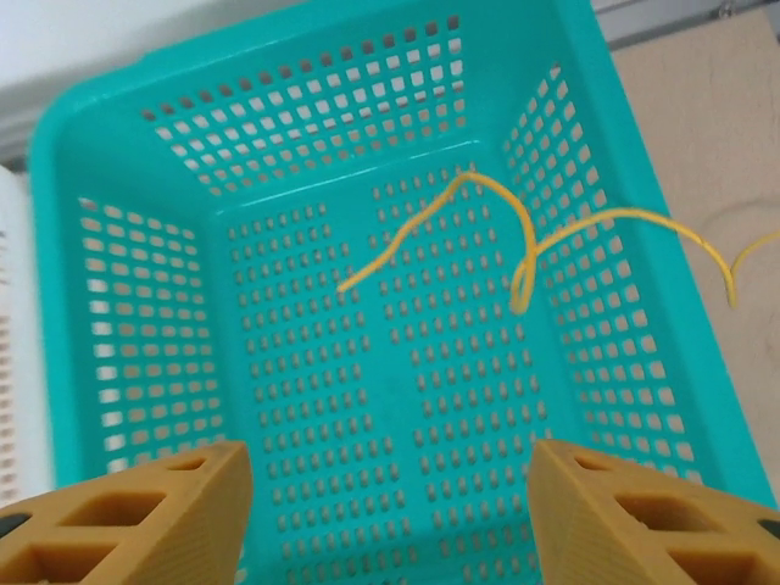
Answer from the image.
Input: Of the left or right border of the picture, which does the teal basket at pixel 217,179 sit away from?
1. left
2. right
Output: 2. right
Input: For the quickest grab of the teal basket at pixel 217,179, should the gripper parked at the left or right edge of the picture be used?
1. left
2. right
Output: 1. left
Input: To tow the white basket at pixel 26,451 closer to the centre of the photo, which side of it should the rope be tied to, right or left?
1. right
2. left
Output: 1. right
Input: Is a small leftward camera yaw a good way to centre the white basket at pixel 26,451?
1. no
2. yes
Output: 2. yes
